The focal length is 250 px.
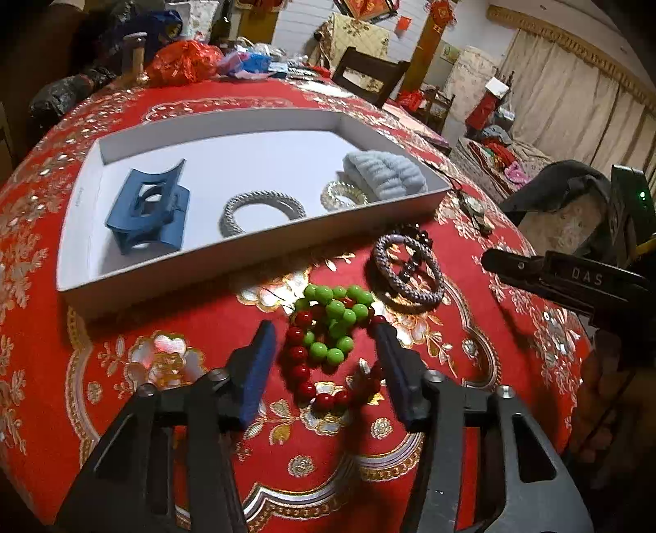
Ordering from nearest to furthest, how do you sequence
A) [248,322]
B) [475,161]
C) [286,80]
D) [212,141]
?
[248,322]
[212,141]
[286,80]
[475,161]

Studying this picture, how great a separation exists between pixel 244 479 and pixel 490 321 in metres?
0.208

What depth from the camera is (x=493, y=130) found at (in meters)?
2.208

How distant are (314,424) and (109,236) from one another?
7.25 inches

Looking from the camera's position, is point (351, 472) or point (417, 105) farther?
point (417, 105)

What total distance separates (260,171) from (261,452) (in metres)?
0.224

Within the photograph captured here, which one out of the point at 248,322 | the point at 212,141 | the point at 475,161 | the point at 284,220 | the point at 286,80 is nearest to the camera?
the point at 248,322

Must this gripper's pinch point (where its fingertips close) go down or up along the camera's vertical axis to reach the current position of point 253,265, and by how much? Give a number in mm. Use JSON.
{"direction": "up", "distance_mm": 37}

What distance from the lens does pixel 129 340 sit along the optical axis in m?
0.102

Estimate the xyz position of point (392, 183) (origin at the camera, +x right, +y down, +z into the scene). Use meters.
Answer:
(0.059, -0.074, 0.204)

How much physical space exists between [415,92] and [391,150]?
332.1cm

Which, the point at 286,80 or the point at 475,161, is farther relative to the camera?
the point at 475,161

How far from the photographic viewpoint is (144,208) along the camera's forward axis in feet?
0.506

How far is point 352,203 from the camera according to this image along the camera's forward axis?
0.220 meters

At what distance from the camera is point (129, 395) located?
0.085 meters

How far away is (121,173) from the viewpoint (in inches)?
7.04

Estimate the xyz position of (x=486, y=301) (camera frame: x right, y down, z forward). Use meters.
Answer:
(0.145, 0.029, 0.192)

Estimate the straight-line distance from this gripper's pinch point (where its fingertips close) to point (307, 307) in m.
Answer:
0.018

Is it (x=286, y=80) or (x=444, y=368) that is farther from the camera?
(x=286, y=80)

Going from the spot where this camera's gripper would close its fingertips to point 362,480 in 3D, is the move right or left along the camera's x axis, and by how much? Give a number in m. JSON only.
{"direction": "right", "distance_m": 0.019}

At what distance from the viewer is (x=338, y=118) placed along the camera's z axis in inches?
13.06

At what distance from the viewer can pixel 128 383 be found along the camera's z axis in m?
0.089

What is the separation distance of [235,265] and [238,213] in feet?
0.174

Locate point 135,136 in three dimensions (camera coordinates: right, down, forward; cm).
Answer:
(-20.7, -14.4, 18.9)

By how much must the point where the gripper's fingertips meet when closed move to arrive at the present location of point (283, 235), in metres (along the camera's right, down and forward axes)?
(-0.023, -0.054, 0.014)

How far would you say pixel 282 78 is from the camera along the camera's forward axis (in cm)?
61.5

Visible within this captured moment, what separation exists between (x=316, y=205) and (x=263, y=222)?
0.051 metres
